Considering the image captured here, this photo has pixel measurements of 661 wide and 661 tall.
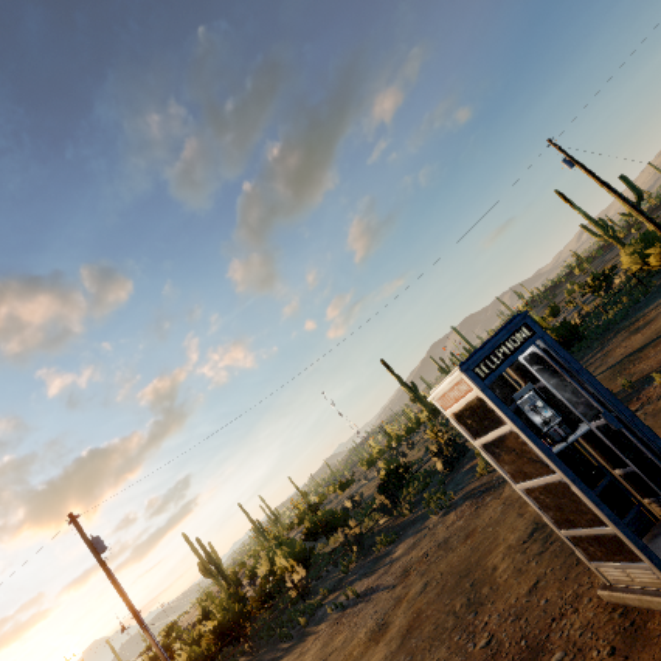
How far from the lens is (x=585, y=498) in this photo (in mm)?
4534

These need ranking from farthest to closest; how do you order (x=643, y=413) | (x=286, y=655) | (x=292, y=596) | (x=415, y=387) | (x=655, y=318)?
1. (x=415, y=387)
2. (x=292, y=596)
3. (x=655, y=318)
4. (x=286, y=655)
5. (x=643, y=413)

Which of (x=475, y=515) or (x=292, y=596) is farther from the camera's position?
(x=292, y=596)

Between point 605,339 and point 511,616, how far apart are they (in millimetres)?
16668

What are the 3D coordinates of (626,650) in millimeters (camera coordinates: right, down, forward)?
(2551, 2804, 4408)

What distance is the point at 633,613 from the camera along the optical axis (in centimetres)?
474

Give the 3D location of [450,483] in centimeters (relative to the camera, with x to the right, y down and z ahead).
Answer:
(419, 548, 1773)

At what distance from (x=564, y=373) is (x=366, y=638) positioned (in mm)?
7366

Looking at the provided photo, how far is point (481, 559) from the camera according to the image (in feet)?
29.5

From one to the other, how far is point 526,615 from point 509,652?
0.58 metres

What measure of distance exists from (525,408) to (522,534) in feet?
13.2

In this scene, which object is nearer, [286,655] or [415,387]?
[286,655]

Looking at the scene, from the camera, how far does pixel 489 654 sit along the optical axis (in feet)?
19.4

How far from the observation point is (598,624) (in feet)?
16.3

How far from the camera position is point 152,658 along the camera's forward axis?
38848mm

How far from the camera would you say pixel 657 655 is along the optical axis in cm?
409

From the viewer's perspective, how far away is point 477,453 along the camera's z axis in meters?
17.3

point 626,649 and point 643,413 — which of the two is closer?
point 626,649

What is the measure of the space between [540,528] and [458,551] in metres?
2.64

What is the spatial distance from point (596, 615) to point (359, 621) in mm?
7226

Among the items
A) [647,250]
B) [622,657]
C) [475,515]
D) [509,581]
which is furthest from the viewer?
[647,250]

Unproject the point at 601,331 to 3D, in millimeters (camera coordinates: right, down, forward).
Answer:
(11329, 131, 21854)

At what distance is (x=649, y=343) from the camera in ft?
46.1
